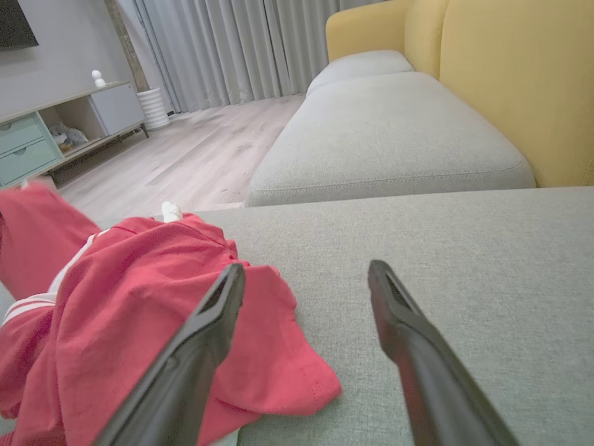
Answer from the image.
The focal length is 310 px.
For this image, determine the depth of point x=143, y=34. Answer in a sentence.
The camera depth at point x=143, y=34 is 3.57 m.
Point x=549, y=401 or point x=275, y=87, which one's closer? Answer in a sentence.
Out of point x=275, y=87 and point x=549, y=401, closest to the camera is point x=549, y=401.
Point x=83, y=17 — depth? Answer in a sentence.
Point x=83, y=17 appears at a camera distance of 2.78 m.
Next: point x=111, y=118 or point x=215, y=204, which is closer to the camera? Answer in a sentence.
Checking point x=111, y=118 against point x=215, y=204, the one with less depth is point x=215, y=204.
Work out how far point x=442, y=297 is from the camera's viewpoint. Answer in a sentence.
Point x=442, y=297 lies at roughly 0.24 m from the camera.
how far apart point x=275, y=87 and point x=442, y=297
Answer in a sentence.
A straight line from point x=275, y=87 to point x=442, y=297 would be 3.78 m long.
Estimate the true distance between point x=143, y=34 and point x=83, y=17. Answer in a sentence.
A string stretched from point x=143, y=34 to point x=83, y=17 would measure 0.86 m.
